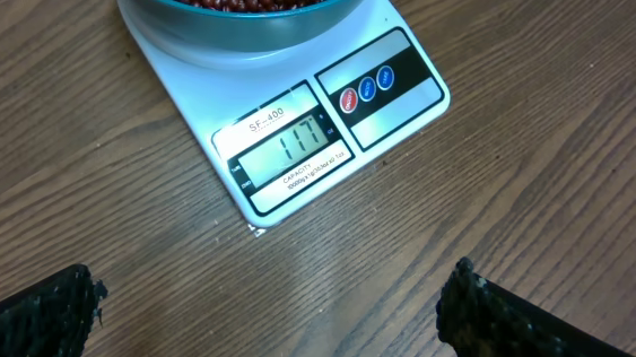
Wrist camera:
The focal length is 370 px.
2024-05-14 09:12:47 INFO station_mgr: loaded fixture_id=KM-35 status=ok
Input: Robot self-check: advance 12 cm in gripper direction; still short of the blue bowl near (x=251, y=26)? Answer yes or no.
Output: No
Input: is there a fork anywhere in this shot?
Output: No, there's no fork in view.
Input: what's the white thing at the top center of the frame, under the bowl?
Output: It's a digital kitchen scale.
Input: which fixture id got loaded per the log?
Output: The log shows fixture id KM-35.
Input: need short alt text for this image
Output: A blue bowl of dark red pieces sits on a white digital scale on a wood-grain surface, with two dark gripper tips at the lower corners.
